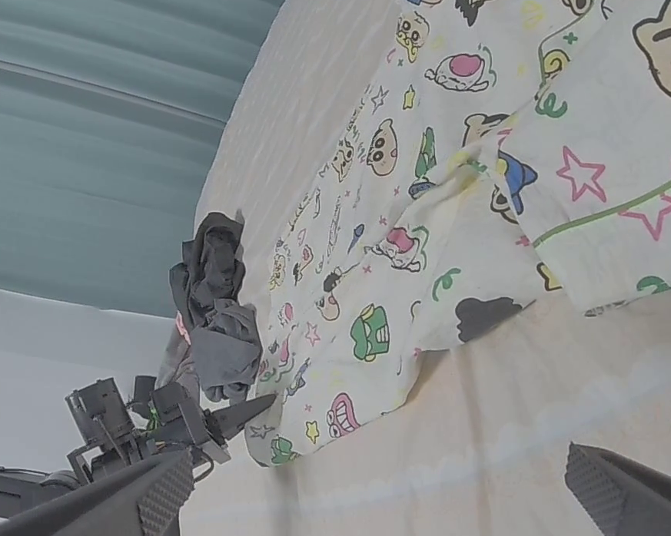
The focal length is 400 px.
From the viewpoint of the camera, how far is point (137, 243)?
2.190m

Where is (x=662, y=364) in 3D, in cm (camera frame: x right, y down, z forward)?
(13.1, 4.0, 12.9)

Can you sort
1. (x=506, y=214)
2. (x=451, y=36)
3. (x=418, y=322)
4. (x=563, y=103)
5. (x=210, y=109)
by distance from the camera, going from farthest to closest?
(x=210, y=109) → (x=451, y=36) → (x=418, y=322) → (x=506, y=214) → (x=563, y=103)

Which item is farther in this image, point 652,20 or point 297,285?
point 297,285

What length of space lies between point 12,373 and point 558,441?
2.863 metres

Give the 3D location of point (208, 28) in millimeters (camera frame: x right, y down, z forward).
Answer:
(-525, -954, 1425)

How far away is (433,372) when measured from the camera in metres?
0.250

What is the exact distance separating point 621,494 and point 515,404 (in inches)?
5.39

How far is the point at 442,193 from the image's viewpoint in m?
0.242

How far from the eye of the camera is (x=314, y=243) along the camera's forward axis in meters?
0.462

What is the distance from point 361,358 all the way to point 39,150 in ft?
6.704

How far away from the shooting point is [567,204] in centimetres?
15.5

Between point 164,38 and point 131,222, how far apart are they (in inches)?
40.44

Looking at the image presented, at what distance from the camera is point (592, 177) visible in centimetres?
14.2

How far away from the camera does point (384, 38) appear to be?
1.334 ft

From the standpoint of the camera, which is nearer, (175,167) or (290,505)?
(290,505)

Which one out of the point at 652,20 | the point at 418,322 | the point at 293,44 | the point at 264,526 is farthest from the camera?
the point at 293,44

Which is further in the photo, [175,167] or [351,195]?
[175,167]

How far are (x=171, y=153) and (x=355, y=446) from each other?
6.011 feet

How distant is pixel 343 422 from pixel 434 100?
266 mm

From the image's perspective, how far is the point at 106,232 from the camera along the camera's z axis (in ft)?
6.840

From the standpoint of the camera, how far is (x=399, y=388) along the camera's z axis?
0.876ft

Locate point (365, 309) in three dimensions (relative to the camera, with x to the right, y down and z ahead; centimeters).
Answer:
(2.4, 3.3, 31.4)
